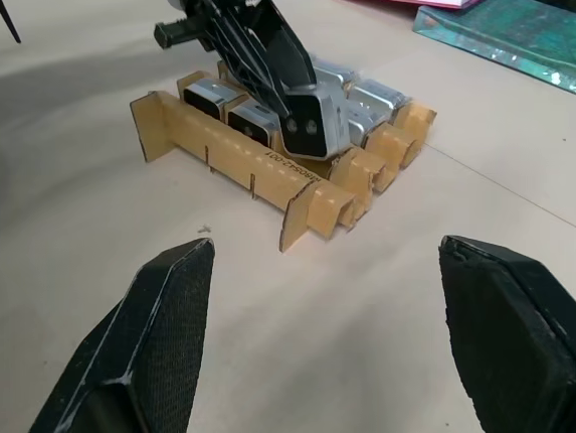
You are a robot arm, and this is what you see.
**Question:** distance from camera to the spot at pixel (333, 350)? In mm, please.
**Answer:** 215

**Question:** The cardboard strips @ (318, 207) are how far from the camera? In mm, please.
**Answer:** 254

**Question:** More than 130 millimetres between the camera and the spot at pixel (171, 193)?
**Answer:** yes

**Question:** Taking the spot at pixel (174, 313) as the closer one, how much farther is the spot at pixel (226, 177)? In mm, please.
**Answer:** 230

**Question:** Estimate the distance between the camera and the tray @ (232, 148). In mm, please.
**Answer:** 277

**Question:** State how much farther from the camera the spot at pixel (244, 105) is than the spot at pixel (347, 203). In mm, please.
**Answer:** 45

